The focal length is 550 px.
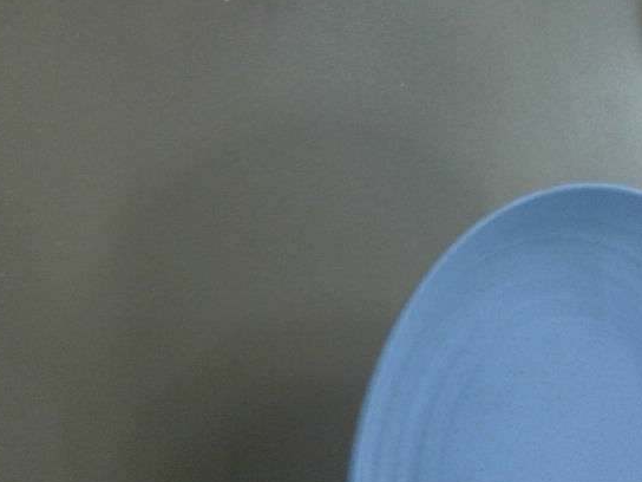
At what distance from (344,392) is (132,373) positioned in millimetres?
101

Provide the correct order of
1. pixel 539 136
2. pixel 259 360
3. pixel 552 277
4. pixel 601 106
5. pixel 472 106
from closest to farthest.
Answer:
pixel 552 277 → pixel 259 360 → pixel 472 106 → pixel 539 136 → pixel 601 106

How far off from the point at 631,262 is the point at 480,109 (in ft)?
0.460

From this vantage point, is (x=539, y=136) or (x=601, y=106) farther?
(x=601, y=106)

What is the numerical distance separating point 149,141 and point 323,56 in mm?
102

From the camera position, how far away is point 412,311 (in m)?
0.179

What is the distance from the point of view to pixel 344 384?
0.268m

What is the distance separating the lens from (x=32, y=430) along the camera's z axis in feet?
0.662

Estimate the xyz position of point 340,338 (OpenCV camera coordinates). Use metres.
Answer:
(0.009, 0.048, 0.270)

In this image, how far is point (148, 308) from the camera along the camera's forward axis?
0.745 feet

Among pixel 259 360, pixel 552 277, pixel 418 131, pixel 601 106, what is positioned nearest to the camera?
pixel 552 277

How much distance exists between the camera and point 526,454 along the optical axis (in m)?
0.201

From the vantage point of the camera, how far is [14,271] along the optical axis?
8.05 inches

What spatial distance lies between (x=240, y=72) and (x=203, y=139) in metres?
0.038

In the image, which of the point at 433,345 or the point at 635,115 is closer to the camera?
the point at 433,345

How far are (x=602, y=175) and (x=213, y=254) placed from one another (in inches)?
10.89

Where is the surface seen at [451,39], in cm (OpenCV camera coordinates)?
(7.6, -11.7, 32.1)

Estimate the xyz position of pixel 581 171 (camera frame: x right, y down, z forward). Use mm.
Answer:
(171, -45, 365)

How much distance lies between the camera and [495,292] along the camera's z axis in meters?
0.201

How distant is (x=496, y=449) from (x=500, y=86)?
22.3 cm

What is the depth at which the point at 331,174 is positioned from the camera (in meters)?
0.275

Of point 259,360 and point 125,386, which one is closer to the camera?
point 125,386

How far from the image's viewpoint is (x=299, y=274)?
0.859 feet
